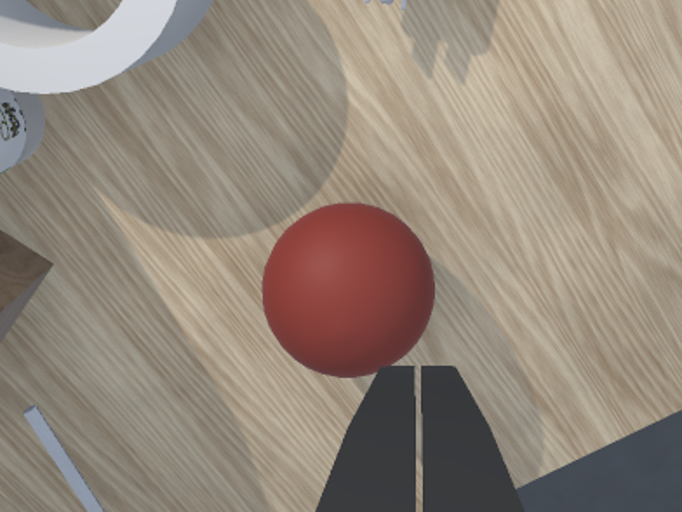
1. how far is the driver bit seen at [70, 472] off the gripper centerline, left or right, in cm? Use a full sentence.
The lateral offset of the driver bit seen at [70, 472] from the gripper fingertips is 16.7 centimetres left.
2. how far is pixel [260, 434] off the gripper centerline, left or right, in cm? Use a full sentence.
The lateral offset of pixel [260, 434] from the gripper fingertips is 7.3 centimetres left.
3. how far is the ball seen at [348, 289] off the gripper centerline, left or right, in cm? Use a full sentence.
The lateral offset of the ball seen at [348, 289] from the gripper fingertips is 2.2 centimetres left.
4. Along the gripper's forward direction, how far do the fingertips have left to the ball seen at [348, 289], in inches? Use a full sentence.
The approach-axis offset between the TCP and the ball seen at [348, 289] is 4.2 inches.
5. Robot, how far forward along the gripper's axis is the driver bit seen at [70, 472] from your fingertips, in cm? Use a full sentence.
Projected onto the approach axis, the distance from the fingertips to the driver bit seen at [70, 472] comes to 15.6 centimetres.
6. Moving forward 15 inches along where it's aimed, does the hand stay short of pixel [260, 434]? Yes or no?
No.
